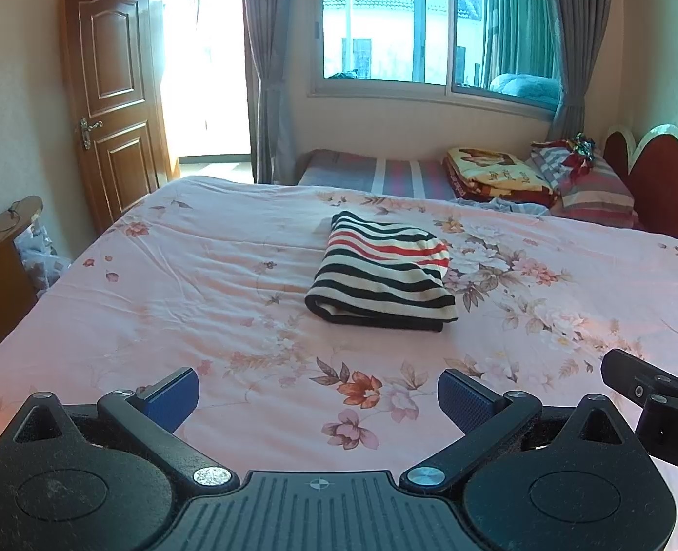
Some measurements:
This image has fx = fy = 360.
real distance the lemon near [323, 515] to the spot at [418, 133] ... lemon not found
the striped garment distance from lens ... 56 centimetres
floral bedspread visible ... YES
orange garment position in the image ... not in this picture
